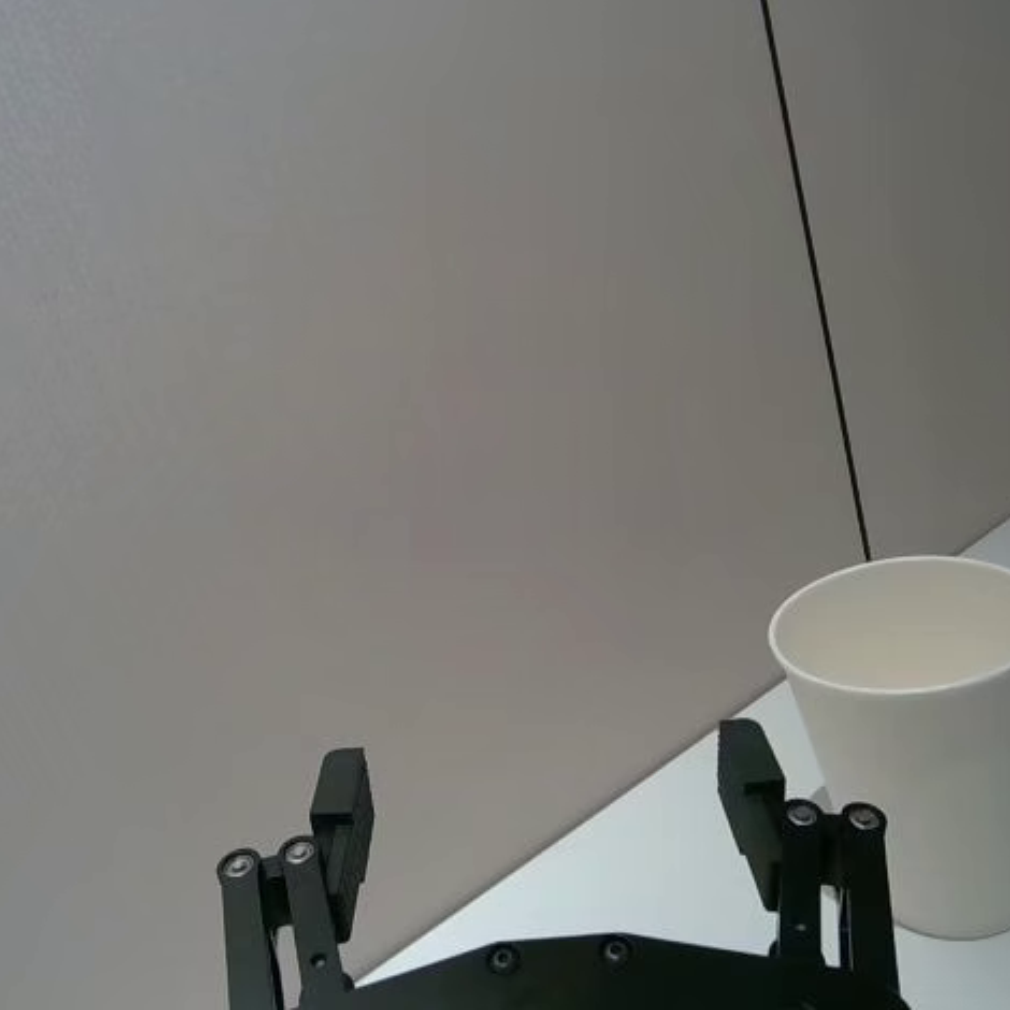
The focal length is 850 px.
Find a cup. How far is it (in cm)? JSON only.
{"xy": [916, 731], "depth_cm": 26.4}
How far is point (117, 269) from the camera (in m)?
0.287
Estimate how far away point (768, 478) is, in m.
0.452
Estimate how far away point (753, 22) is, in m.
0.412
